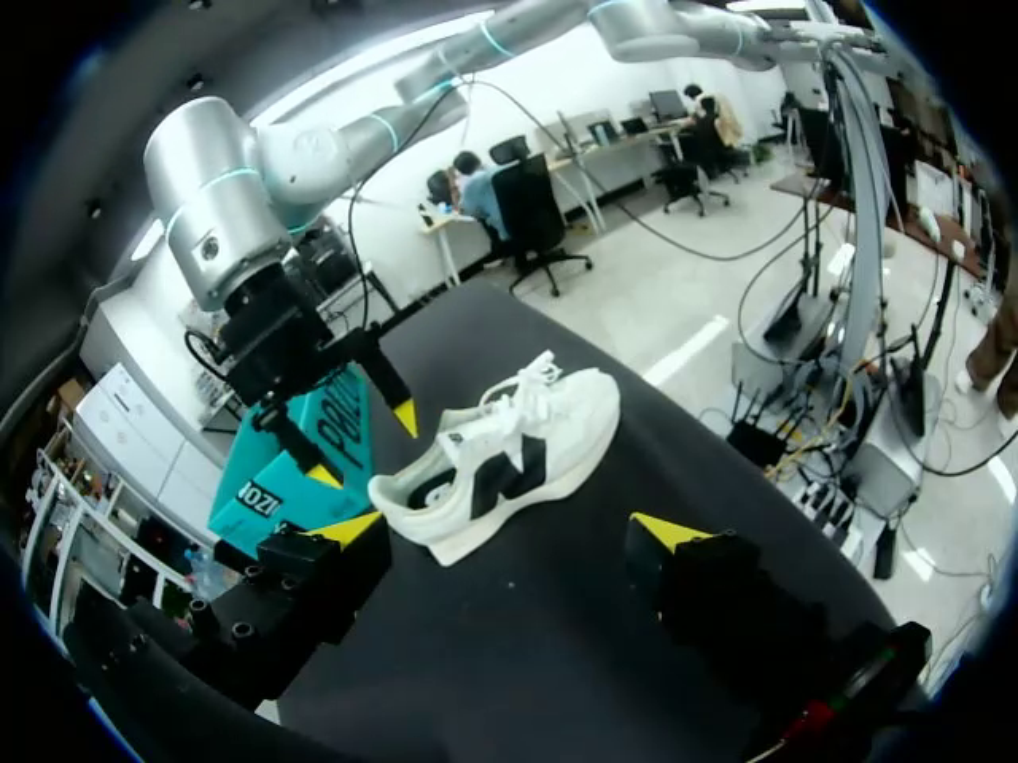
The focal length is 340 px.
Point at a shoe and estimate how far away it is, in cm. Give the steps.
Pixel: (517, 452)
Edge pixels: (473, 408), (532, 505)
Apparent size = √((532 - 473)² + (505 - 408)²) = 114 px
Actual size ≈ 11.7 cm
Depth = focal length × actual size / apparent size = 340 × 11.7 / 114 = 34.9 cm
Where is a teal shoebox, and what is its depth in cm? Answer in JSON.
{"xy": [263, 491], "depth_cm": 36.3}
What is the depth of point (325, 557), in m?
0.06
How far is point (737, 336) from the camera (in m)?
1.32
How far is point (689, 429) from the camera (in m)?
0.33
